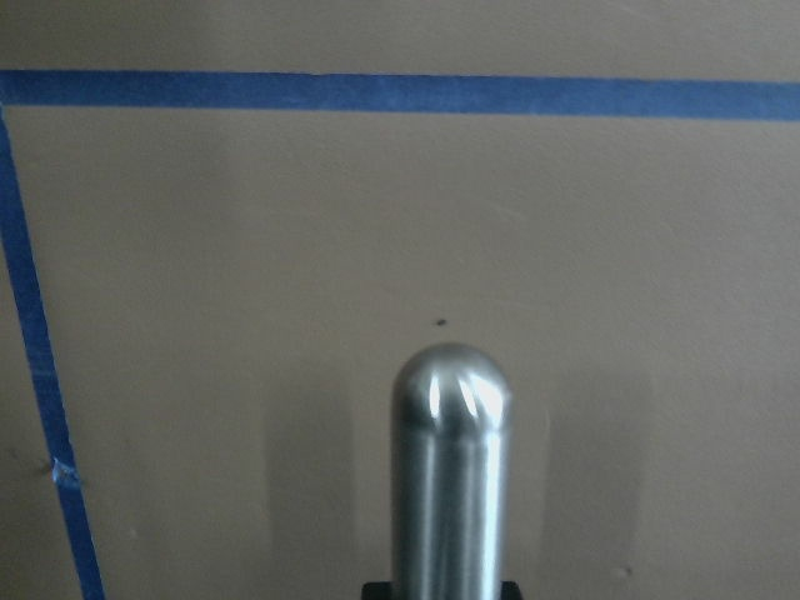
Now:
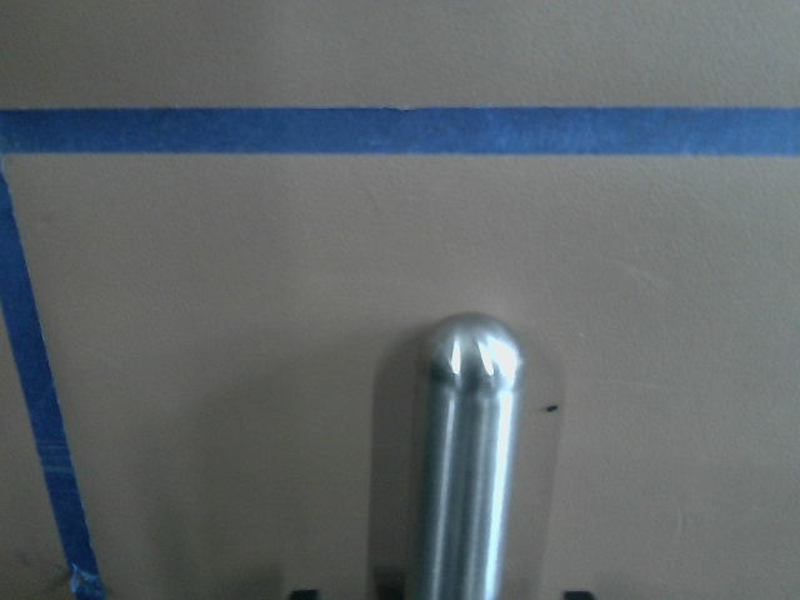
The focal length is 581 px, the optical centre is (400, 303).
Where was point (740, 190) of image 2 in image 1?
[576, 143]
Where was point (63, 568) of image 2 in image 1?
[45, 461]
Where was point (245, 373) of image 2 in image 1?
[195, 289]
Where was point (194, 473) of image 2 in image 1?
[154, 375]
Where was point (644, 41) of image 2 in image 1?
[496, 25]
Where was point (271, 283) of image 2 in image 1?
[215, 214]
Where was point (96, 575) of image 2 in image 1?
[74, 468]
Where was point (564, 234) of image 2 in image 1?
[442, 177]
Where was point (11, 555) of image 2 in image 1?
[2, 449]
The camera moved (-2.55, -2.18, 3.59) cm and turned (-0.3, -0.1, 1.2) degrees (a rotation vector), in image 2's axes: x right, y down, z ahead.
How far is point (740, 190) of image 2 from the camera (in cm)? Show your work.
In image 1: (576, 143)
Lens distortion: small
Without the rotation = (576, 143) rotated by (0.3, 0.1, -1.2) degrees = (574, 136)
Shift in x = 574 - 740 = -166 px
Pixels from centre = 574 - 400 = 174 px
Depth = (focal length × move right - pixels from centre × move ahead) / shift = (581 × (-2.55) - 174 × 3.59) / (-166) = (-1481.55 - 624.66) / (-166) = -2106.21 / (-166) = 12.7 cm
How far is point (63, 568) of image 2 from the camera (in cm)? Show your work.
In image 1: (45, 461)
Lens distortion: small
Without the rotation = (45, 461) rotated by (0.3, 0.1, -1.2) degrees = (50, 465)
Shift in y = 465 - 568 = -103 px
Pixels from centre = 465 - 303 = 162 px
Depth = (focal length × move down - pixels from centre × move ahead) / shift = (581 × (-2.18) - 162 × 3.59) / (-103) = (-1266.58 - 581.58) / (-103) = -1848.16 / (-103) = 17.9 cm
